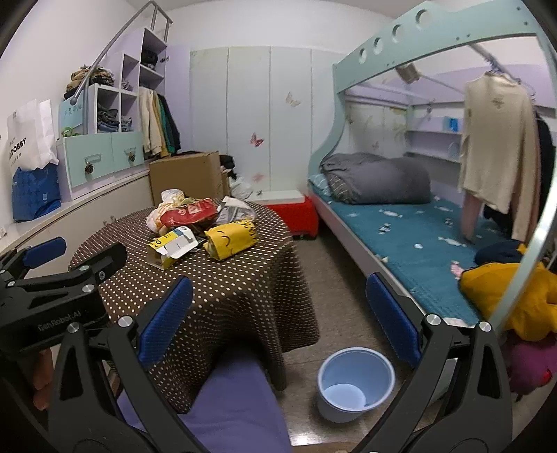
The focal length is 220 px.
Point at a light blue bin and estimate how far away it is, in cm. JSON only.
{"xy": [357, 378], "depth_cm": 60.6}
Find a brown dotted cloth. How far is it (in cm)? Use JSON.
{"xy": [254, 294], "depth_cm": 33.8}
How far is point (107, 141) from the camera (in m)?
0.842
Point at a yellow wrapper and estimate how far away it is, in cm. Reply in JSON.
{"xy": [227, 239], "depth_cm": 38.4}
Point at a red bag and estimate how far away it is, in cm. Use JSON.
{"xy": [198, 216], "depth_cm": 43.0}
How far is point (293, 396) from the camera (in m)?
0.623
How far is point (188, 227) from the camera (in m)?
0.424
